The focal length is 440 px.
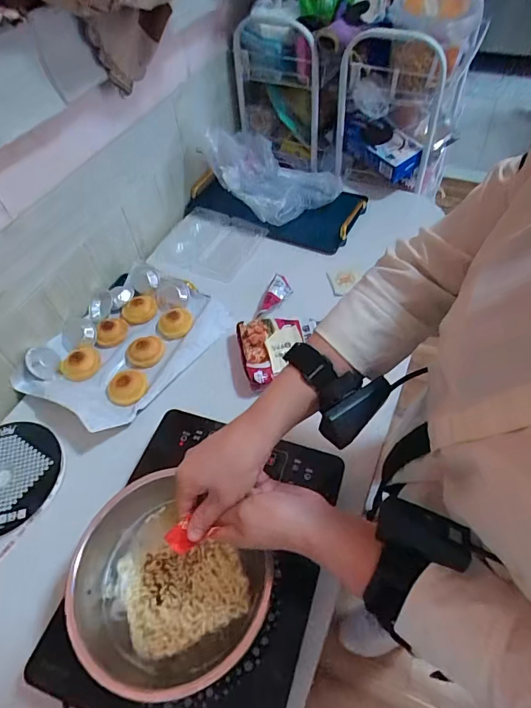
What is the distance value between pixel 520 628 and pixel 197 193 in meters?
0.996

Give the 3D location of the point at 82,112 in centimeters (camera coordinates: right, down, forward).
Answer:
(-29.1, -38.4, 68.4)

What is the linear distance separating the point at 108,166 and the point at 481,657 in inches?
34.53

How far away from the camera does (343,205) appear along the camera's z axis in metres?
1.005

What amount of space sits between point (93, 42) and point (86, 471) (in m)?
0.653

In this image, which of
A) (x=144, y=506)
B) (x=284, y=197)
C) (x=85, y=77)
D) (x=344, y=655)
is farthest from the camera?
(x=344, y=655)

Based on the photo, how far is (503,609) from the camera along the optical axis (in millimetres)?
314

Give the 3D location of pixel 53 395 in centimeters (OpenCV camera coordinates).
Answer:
(-34.1, 6.5, 71.0)

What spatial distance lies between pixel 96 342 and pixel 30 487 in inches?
10.44

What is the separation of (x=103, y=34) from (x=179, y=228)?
0.426m

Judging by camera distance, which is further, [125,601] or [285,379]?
[125,601]

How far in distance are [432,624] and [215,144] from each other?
92.6 centimetres

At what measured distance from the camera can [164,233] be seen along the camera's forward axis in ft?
3.333

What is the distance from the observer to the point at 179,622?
0.475 metres

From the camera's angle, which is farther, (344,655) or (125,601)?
(344,655)

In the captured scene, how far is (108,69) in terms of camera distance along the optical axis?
681 millimetres

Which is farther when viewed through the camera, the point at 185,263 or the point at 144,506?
the point at 185,263

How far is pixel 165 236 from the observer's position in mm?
1002

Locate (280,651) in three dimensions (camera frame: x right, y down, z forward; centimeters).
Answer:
(1.6, 32.0, 48.2)

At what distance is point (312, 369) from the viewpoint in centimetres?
38.6

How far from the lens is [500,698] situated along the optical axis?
0.297 meters

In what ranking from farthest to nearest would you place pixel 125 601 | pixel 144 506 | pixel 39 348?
1. pixel 39 348
2. pixel 144 506
3. pixel 125 601

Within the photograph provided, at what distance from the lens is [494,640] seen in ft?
1.008
